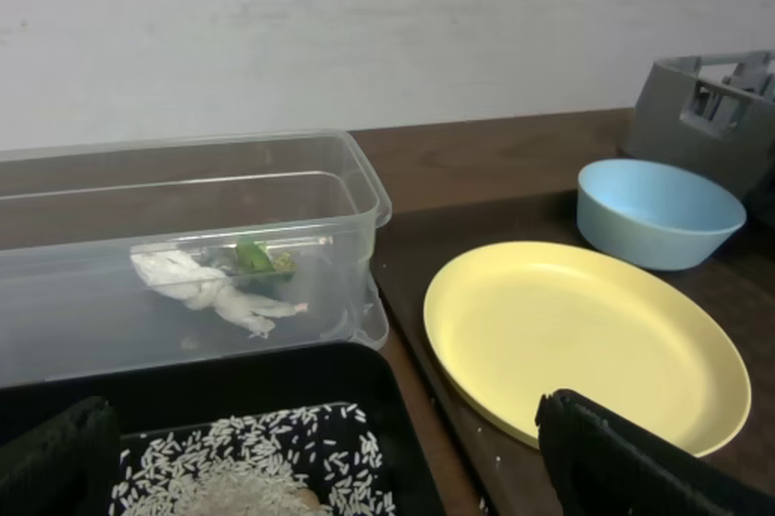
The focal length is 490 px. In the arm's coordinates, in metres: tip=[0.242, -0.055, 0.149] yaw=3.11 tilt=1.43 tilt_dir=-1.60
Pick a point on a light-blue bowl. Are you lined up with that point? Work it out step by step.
Light-blue bowl: at (640, 224)
Going straight down, the gripper lands: below the image
Error right in the image: about 0.239 m
Error up in the image: about 0.252 m
Image right, in the arm's axes = (cos(yaw), sin(yaw)) = (cos(3.11), sin(3.11)) = (-1.000, 0.032)
Image up, in the arm's axes = (-sin(yaw), cos(yaw)) = (-0.032, -1.000)
Move = error right * image right + error up * image up = 0.239 * (-1.000, 0.032) + 0.252 * (-0.032, -1.000) = (-0.247, -0.244) m
Target = tip + move = (0.242, -0.055) + (-0.247, -0.244) = (-0.005, -0.299) m
Length of the move = sqrt((-0.247)^2 + (-0.244)^2) = 0.347 m
Lined up (within 0.02 m)? 0.347 >= 0.02, so no
